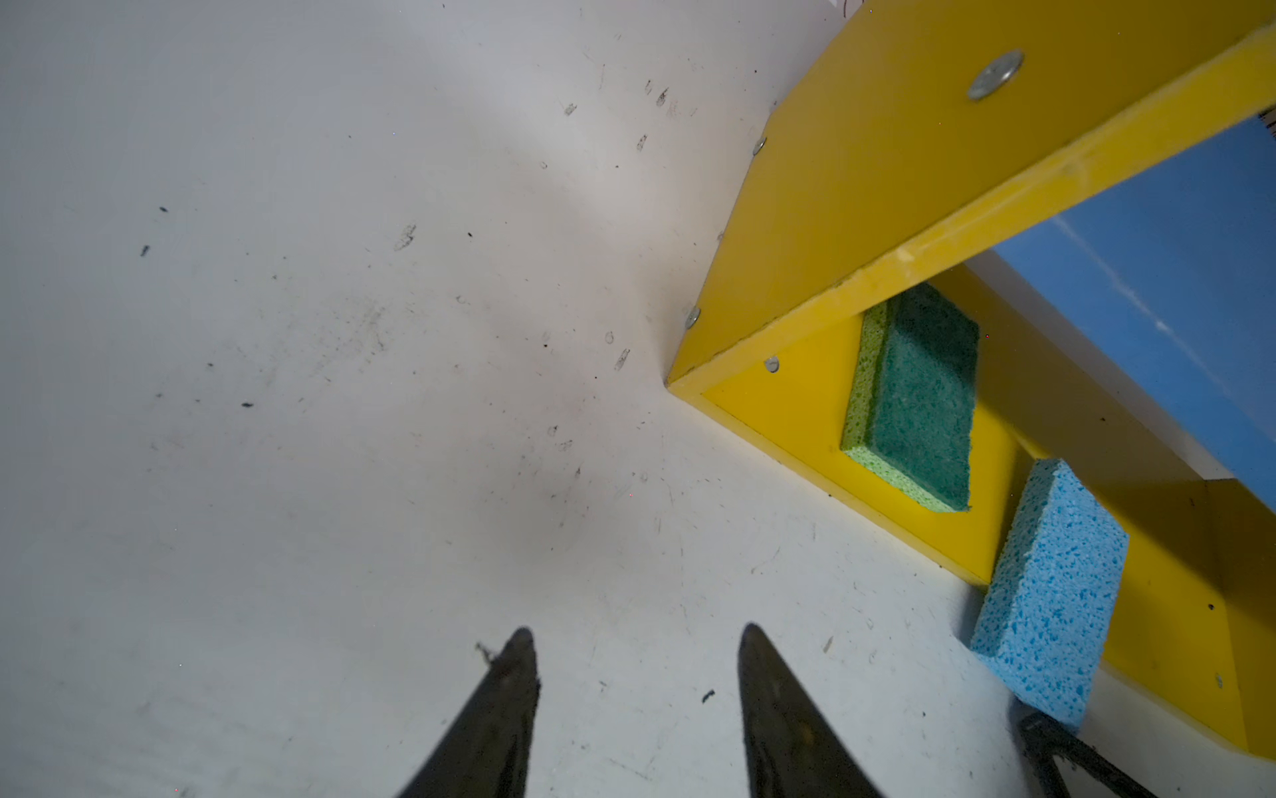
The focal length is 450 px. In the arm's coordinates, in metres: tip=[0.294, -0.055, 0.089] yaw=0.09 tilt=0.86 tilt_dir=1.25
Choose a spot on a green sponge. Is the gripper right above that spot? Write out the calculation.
Green sponge: pixel (910, 413)
Where the gripper would land: (537, 602)
Gap right in the picture: about 0.179 m
Gap up in the picture: about 0.076 m
Picture right, in the arm's axes = (cos(yaw), sin(yaw)) = (cos(0.09), sin(0.09)) = (0.996, 0.090)
Picture up, in the arm's axes = (-sin(yaw), cos(yaw)) = (-0.090, 0.996)
Move = gap right * picture right + gap up * picture up = 0.179 * (0.996, 0.090) + 0.076 * (-0.090, 0.996) = (0.171, 0.092) m
Target = tip + move = (0.294, -0.055) + (0.171, 0.092) = (0.465, 0.037) m
Length of the move = sqrt(0.171^2 + 0.092^2) = 0.194 m
Lined up (within 0.02 m)? 0.194 >= 0.02, so no
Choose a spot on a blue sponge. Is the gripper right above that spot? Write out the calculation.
Blue sponge: pixel (1039, 638)
Where the gripper would land: (537, 602)
Gap right in the picture: about 0.264 m
Gap up in the picture: about -0.029 m
Picture right, in the arm's axes = (cos(yaw), sin(yaw)) = (cos(0.09), sin(0.09)) = (0.996, 0.090)
Picture up, in the arm's axes = (-sin(yaw), cos(yaw)) = (-0.090, 0.996)
Move = gap right * picture right + gap up * picture up = 0.264 * (0.996, 0.090) + (-0.029) * (-0.090, 0.996) = (0.266, -0.005) m
Target = tip + move = (0.294, -0.055) + (0.266, -0.005) = (0.560, -0.060) m
Length of the move = sqrt(0.266^2 + (-0.005)^2) = 0.266 m
Lined up (within 0.02 m)? 0.266 >= 0.02, so no
